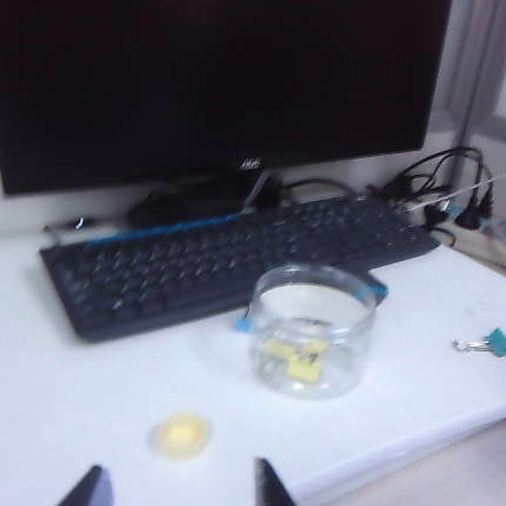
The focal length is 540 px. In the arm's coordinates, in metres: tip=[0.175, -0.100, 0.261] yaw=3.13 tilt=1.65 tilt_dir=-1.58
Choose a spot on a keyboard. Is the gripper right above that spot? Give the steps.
Keyboard: at (135, 281)
Where the gripper would land: below the picture
Error right in the picture ≈ -0.085 m
Error up in the picture ≈ 0.387 m
Picture right, in the arm's axes = (cos(yaw), sin(yaw)) = (cos(3.13), sin(3.13)) = (-1.000, 0.012)
Picture up, in the arm's axes = (-sin(yaw), cos(yaw)) = (-0.012, -1.000)
Move = error right · picture right + error up · picture up = -0.085 · (-1.000, 0.012) + 0.387 · (-0.012, -1.000) = (0.080, -0.388) m
Target = tip + move = (0.175, -0.100) + (0.080, -0.388) = (0.255, -0.488) m
Distance to move = √(0.080² + (-0.388)²) = 0.396 m
Lined up (within 0.02 m)? 0.396 ≥ 0.02, so no
